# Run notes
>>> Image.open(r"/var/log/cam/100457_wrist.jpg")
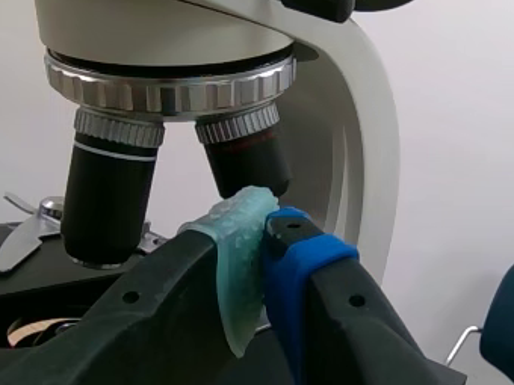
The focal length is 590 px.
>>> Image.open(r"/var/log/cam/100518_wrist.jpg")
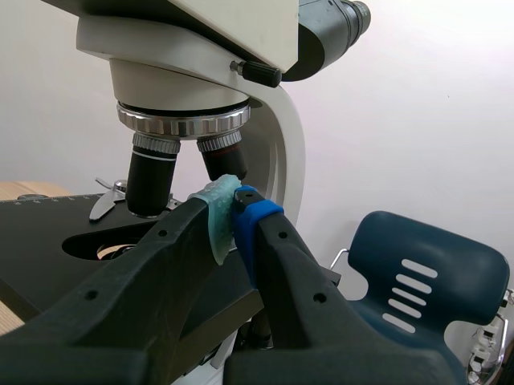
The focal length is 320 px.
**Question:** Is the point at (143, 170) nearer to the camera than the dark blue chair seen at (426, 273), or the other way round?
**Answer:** That would be the point at (143, 170).

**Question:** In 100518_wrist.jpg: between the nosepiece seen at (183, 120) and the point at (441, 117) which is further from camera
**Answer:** The point at (441, 117) sits farther back.

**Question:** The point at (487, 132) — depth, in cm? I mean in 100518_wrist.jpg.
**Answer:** Around 103.6 centimeters.

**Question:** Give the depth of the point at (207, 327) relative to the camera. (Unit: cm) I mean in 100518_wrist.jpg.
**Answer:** Roughly 11.7 centimeters from the viewpoint.

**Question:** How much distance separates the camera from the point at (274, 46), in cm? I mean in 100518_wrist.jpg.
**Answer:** The depth is 14.8 centimeters.

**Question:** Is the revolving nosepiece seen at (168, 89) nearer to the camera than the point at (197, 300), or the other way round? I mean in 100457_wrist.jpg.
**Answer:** That's the point at (197, 300).

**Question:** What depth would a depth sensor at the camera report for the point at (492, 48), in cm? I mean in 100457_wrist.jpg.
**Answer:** Depth: 106.4 centimeters.

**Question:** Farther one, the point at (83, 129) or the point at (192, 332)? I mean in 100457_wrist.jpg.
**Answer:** It's the point at (83, 129).

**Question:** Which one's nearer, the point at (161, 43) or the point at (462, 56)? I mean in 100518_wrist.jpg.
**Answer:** The point at (161, 43), by the look of it.

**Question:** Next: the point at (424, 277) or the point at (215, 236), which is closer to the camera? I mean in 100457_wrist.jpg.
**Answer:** That's the point at (215, 236).

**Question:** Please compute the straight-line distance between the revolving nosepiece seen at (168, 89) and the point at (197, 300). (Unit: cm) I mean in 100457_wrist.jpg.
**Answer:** roughly 6.1 centimeters

